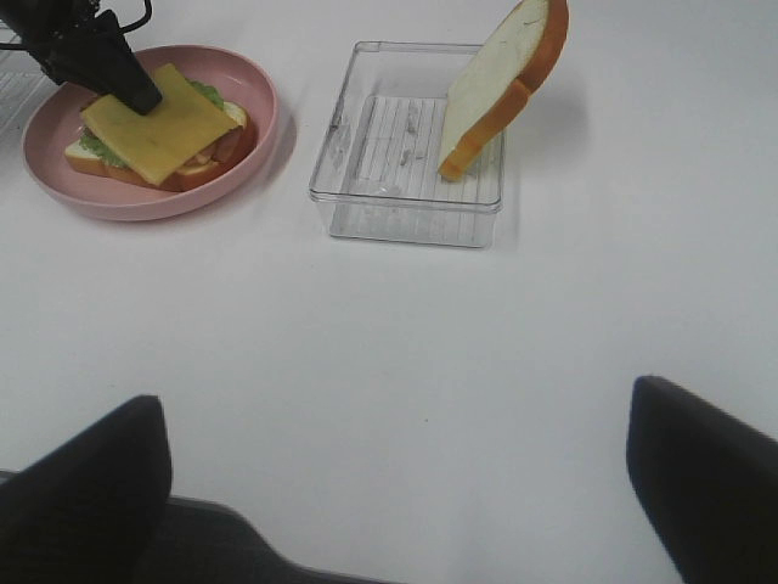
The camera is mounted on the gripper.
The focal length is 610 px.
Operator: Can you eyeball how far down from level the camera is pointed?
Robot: 54 deg.
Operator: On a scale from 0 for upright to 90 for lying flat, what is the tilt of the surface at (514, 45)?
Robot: 33 deg.
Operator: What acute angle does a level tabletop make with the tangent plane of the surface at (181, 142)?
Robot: 5 deg.
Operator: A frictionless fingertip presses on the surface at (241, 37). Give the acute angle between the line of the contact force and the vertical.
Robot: 0 deg.
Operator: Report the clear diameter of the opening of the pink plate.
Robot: 19.4 cm.
